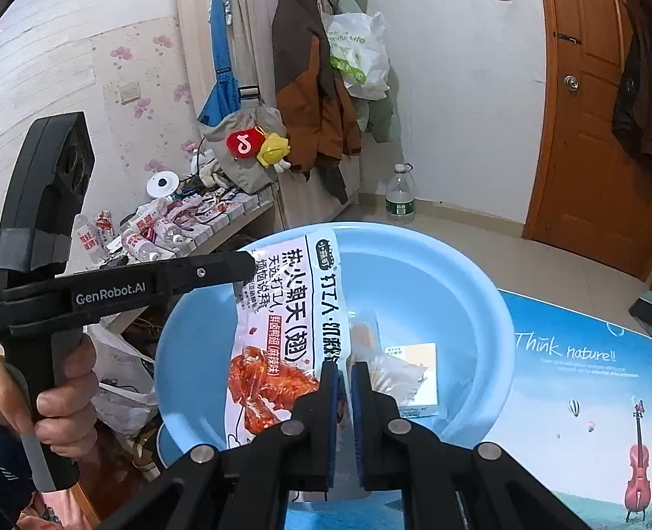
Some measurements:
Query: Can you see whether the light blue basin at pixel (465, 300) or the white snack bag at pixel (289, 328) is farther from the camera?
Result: light blue basin
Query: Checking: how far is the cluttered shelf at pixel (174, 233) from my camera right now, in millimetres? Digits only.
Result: 783
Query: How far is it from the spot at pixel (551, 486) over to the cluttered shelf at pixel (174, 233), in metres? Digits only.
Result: 0.948
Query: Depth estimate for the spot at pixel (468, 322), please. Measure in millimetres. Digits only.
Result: 203
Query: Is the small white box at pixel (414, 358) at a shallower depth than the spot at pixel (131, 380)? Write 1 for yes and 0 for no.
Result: 1
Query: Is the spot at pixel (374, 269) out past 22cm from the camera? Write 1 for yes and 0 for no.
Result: 1
